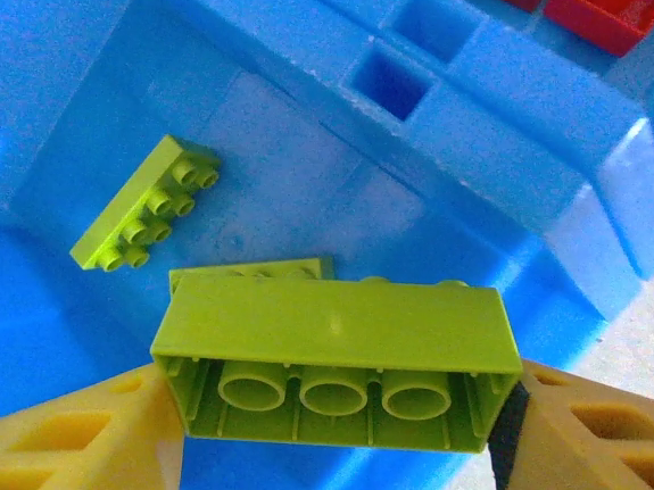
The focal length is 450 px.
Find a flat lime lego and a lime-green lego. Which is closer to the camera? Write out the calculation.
Flat lime lego: pixel (146, 204), depth ≈ 17.4 cm
Lime-green lego: pixel (334, 359), depth ≈ 7.6 cm
Compare the depths: 7.6 < 17.4
Answer: lime-green lego
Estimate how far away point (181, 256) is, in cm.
20.0
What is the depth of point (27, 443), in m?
0.06
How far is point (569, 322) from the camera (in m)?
0.11
